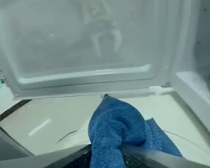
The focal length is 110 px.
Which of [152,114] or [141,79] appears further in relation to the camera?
[141,79]

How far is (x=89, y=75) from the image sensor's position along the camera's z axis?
19.0 cm

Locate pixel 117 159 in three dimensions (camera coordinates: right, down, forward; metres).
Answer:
(0.010, 0.062, 0.074)

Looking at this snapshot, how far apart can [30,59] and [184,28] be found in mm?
271

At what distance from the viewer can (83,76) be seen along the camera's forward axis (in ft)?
0.625

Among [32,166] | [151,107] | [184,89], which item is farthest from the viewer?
[151,107]

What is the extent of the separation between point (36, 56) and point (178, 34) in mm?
248

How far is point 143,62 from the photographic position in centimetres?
17.9

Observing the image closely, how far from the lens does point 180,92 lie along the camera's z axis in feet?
0.528

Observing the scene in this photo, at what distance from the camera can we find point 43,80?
7.74 inches

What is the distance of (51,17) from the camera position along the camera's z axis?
14.6 centimetres

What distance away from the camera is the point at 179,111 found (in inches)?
6.31

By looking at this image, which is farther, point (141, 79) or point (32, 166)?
point (141, 79)

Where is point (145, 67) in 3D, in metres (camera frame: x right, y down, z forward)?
(0.071, -0.029, 0.181)

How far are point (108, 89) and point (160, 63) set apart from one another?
4.22 inches

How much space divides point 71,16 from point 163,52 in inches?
6.21

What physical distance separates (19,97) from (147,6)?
0.310 meters

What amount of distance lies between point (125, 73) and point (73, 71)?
0.308ft

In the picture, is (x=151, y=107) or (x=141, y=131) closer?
(x=141, y=131)

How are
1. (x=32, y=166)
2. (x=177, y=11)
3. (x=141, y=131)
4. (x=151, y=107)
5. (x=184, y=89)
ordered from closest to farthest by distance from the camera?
(x=32, y=166), (x=141, y=131), (x=177, y=11), (x=184, y=89), (x=151, y=107)

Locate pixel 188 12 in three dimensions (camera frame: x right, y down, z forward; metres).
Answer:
(0.121, -0.108, 0.117)

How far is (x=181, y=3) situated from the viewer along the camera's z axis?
0.379 feet

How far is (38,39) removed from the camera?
16.3 centimetres
